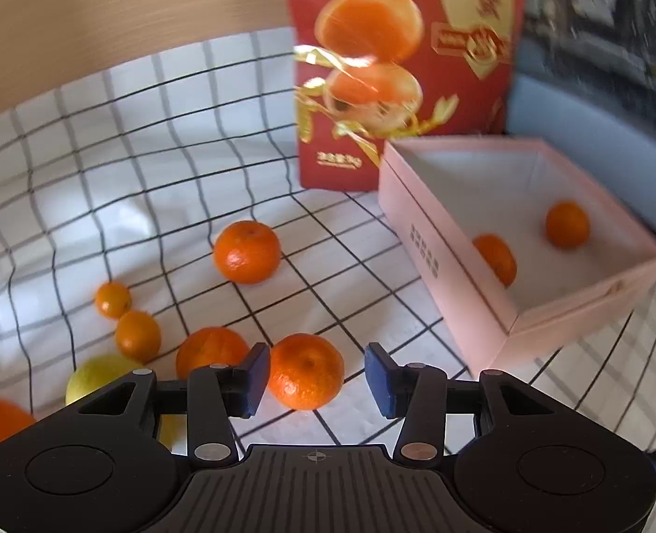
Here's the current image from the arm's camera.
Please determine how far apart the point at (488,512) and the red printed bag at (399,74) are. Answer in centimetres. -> 30.9 centimetres.
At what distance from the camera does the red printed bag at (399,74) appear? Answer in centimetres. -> 26.9 centimetres.
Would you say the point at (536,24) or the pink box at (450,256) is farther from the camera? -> The point at (536,24).
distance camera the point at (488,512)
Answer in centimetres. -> 4.3 centimetres.
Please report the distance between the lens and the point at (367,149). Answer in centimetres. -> 31.7 centimetres.
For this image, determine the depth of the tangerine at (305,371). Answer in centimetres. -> 17.3 centimetres.
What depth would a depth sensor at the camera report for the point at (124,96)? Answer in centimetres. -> 24.7 centimetres.
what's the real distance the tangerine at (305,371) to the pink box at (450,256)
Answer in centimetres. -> 11.6 centimetres.
